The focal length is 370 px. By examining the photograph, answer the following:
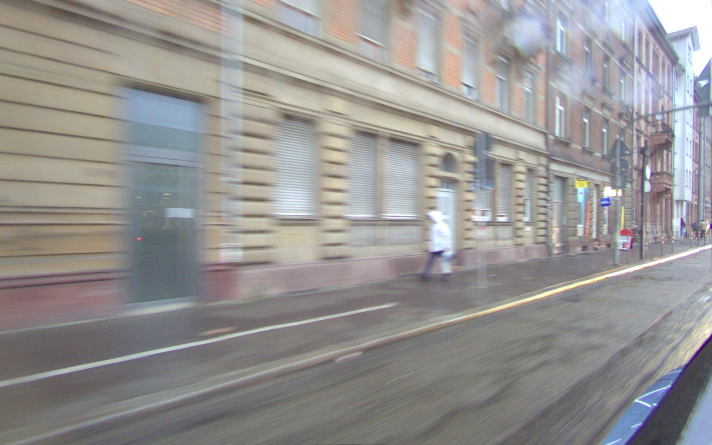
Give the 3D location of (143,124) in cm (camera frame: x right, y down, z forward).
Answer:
(-327, -143, 580)

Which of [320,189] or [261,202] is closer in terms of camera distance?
[261,202]

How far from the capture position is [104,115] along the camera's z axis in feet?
17.2

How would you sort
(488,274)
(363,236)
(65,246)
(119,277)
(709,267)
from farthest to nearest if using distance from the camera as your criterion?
(709,267)
(488,274)
(363,236)
(119,277)
(65,246)

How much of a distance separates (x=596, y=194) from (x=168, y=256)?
1973 centimetres

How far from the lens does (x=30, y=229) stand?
471 centimetres

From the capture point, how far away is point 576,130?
16.7 metres

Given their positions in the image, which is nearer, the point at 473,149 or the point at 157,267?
the point at 157,267

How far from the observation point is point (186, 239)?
6229 millimetres

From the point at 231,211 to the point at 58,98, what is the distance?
271 cm

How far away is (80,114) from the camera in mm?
5057

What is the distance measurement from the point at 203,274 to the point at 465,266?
7.47 meters

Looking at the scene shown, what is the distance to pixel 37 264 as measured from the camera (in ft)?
15.6

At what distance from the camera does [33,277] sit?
4.74m

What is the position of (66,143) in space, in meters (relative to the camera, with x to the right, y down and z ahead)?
(-3.83, -0.96, 4.94)

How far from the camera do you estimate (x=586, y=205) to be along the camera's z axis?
18372mm

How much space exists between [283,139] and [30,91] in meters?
3.82

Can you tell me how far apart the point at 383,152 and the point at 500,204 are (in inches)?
233

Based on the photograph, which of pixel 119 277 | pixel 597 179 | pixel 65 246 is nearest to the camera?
pixel 65 246

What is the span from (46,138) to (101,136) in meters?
0.61

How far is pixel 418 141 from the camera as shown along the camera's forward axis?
32.6ft

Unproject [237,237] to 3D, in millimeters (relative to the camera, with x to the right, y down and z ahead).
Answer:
(-1980, 332, 6427)

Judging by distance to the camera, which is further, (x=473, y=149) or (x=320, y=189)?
(x=473, y=149)
